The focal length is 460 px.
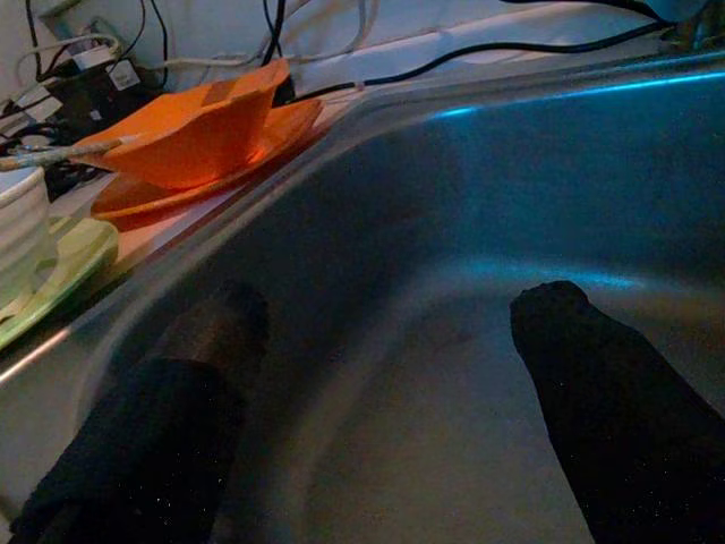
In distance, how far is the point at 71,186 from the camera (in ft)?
1.80

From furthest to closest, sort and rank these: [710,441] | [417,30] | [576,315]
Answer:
[417,30] > [576,315] > [710,441]

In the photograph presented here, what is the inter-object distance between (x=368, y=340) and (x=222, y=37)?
42.3 cm

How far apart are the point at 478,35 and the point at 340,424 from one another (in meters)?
0.36

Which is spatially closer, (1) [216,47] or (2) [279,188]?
(2) [279,188]

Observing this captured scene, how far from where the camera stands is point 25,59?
734 mm

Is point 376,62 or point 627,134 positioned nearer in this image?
point 627,134

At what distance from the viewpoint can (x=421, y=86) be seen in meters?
0.42

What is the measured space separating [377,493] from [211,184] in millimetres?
257

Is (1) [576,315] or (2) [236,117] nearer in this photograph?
(1) [576,315]

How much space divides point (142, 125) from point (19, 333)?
0.27 metres

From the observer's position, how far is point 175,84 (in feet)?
2.17

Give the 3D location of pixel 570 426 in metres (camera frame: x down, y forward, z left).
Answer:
(0.026, 0.075, -0.035)

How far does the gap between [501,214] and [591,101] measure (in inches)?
4.26

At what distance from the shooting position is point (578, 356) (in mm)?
76

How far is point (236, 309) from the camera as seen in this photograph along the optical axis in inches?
3.41

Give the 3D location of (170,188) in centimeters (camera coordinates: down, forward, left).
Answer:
(-6.5, 37.3, 15.7)

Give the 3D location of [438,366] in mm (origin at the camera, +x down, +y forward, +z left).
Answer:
(81, 373, -64)

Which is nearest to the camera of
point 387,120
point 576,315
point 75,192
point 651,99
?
point 576,315

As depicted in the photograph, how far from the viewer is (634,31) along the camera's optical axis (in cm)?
33.3

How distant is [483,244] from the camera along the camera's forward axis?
40.0cm

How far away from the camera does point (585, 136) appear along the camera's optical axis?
0.32m

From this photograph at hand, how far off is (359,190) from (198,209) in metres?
0.13
